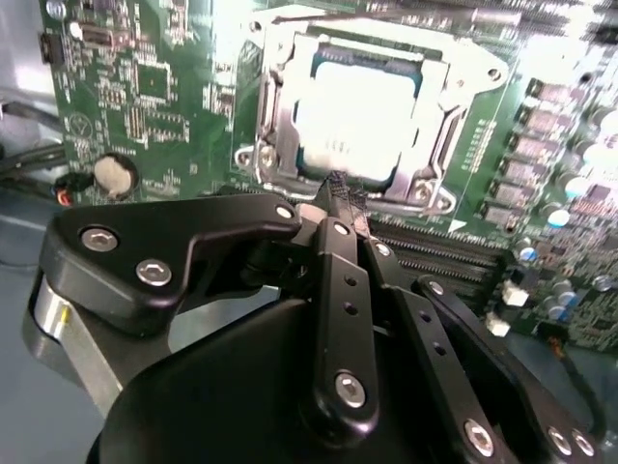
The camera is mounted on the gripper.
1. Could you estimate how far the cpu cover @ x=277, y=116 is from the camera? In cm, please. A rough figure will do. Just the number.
16
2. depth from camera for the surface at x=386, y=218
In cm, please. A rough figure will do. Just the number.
18
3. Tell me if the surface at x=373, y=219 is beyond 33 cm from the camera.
no
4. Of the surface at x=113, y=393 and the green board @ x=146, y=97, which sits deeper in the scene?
green board @ x=146, y=97
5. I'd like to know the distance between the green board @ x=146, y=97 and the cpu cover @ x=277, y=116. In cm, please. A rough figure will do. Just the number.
6
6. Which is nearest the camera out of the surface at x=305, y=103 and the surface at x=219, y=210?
surface at x=219, y=210
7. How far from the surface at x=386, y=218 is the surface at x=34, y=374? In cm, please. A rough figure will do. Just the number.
16
